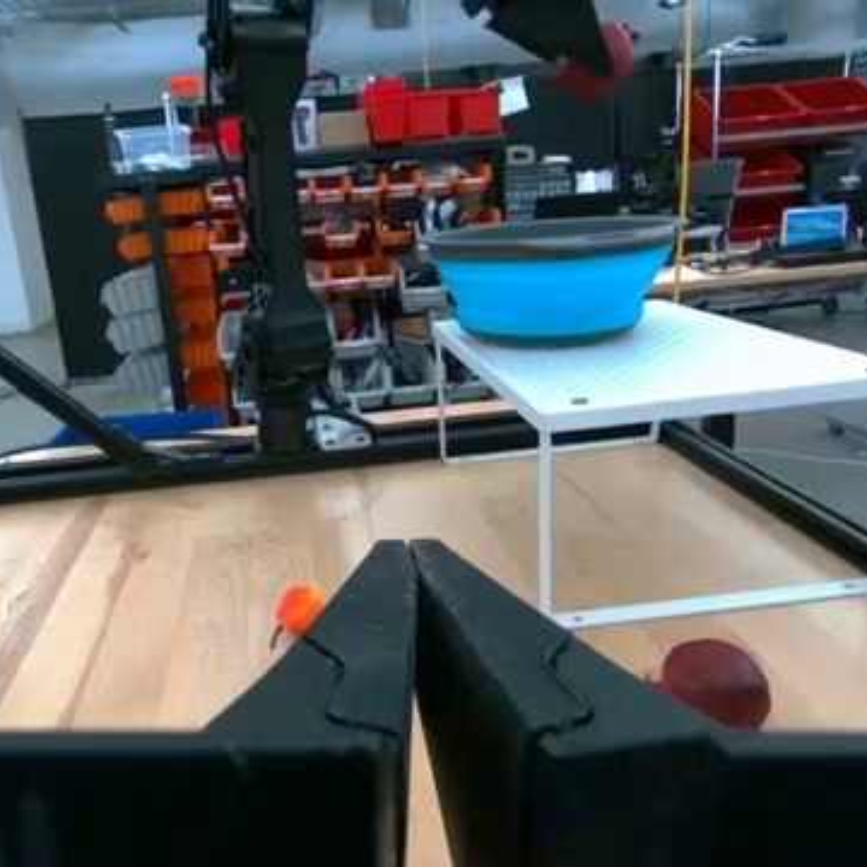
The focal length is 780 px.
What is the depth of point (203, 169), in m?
2.524
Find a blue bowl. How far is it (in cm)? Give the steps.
Pixel: (547, 278)
Edges: (448, 289), (659, 271)
Span in pixels = √((659 − 448)² + (289 − 271)²) = 212 px
Real span ≈ 14.9 cm
Distance from the camera = focal length × real span ÷ span in pixels = 780 × 14.9 ÷ 212 = 54.8 cm
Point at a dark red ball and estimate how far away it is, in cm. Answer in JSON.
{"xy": [714, 675], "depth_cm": 35.1}
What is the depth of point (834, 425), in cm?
306.7
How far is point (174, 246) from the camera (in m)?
2.596
